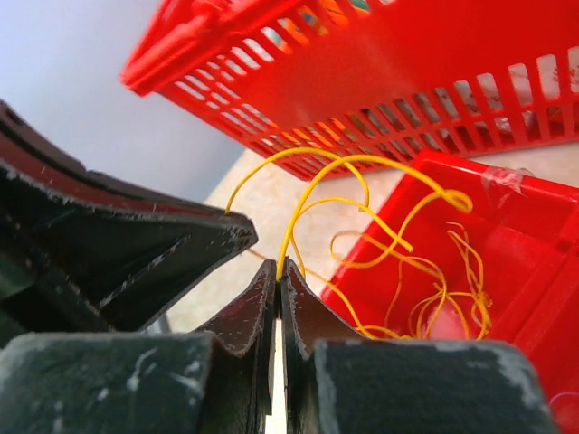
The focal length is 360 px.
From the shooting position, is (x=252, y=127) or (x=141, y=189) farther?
(x=252, y=127)

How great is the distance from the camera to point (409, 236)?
288 mm

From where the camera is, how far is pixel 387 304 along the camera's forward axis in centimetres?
30.2

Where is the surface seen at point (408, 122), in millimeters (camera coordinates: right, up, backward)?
(98, 81, -292)

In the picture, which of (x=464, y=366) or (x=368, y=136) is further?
(x=368, y=136)

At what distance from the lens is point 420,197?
279 mm

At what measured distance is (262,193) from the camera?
1.702ft

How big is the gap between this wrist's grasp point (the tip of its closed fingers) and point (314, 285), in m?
0.239

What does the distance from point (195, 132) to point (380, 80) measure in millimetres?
431

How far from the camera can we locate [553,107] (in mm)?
246

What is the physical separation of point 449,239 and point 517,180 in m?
0.097

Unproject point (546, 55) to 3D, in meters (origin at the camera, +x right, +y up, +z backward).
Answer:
(0.154, 0.098, -0.209)

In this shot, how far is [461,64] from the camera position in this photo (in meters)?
0.224

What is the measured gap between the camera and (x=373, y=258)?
0.277 meters

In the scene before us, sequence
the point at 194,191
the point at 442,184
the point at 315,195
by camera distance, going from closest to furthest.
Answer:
the point at 442,184 < the point at 315,195 < the point at 194,191

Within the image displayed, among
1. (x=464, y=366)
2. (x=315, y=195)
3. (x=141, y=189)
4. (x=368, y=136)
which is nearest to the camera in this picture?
(x=464, y=366)

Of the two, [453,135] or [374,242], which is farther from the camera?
[453,135]

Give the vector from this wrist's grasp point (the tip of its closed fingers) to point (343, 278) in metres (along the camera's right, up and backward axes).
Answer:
(0.045, -0.025, -0.124)

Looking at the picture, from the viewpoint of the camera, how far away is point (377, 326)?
0.955 feet

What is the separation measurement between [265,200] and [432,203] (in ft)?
0.872

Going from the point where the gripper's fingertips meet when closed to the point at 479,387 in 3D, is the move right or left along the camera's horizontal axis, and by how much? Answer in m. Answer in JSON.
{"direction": "right", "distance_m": 0.021}

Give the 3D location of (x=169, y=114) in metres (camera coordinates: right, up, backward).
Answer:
(-0.197, 0.174, -0.581)

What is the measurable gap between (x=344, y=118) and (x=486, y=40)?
0.126 m

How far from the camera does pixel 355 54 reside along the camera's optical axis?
0.236 meters

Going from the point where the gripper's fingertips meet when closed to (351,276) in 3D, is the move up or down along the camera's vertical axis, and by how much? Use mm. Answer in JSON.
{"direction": "down", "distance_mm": 23}

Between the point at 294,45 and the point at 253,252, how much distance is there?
28.3cm

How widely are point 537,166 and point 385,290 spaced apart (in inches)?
6.35
